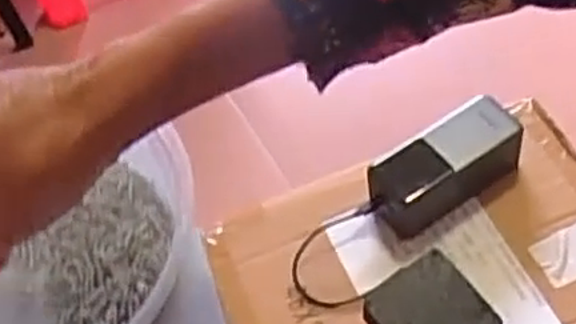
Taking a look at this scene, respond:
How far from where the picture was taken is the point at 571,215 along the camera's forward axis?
685mm

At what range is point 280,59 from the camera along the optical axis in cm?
33.1

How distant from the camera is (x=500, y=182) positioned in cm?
70.9

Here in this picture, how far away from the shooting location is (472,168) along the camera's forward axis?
0.680 meters

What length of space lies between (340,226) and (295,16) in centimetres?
39.6

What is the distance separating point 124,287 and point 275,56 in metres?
0.143

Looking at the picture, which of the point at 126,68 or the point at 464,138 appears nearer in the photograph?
the point at 126,68

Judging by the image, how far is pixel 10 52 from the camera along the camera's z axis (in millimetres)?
1652

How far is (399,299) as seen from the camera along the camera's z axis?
0.601 m

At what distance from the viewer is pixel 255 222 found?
71.9cm

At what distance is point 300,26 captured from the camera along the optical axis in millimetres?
320

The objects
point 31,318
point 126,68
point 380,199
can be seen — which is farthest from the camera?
point 380,199

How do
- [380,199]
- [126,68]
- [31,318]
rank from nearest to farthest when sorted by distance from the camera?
1. [126,68]
2. [31,318]
3. [380,199]

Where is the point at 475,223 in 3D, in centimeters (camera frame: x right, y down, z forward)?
(15.7, 5.1, 69.1)

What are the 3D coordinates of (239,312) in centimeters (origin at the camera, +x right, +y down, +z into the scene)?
(-3.8, 12.0, 67.1)

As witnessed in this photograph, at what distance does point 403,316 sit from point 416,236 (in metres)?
0.108

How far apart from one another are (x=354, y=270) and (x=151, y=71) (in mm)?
409

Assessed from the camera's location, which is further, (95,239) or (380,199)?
(380,199)

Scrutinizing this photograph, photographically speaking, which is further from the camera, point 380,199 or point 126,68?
point 380,199

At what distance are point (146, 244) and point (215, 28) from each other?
14.2 cm

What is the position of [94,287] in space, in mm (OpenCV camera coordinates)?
(-92, 60, 407)

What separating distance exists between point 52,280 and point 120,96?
0.141 m

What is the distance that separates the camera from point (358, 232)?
2.288 ft
